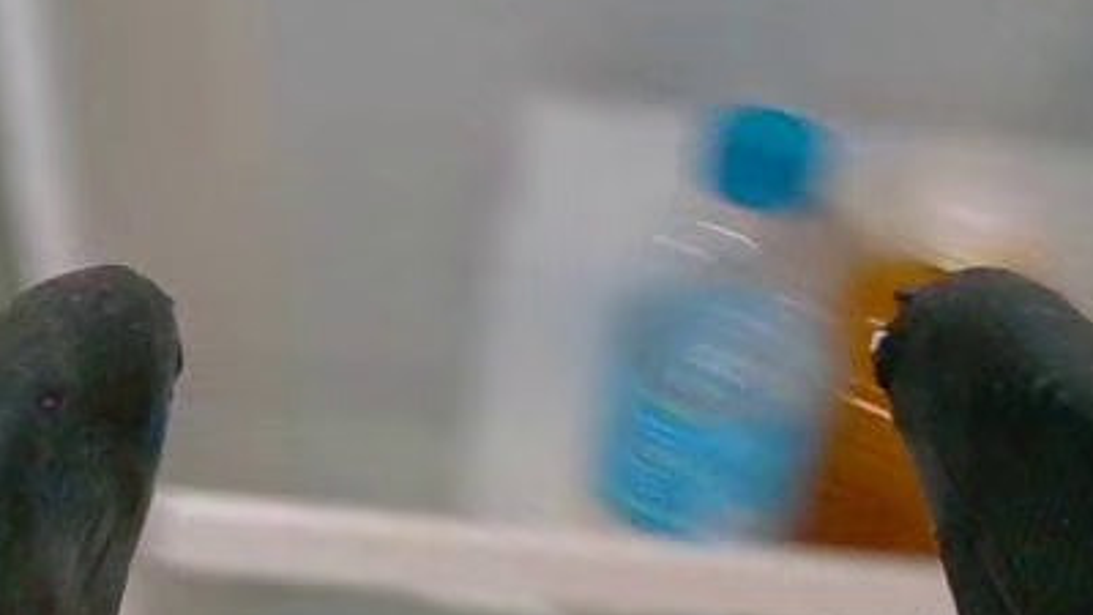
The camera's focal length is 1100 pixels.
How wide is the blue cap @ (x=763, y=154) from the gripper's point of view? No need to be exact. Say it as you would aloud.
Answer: Three centimetres.
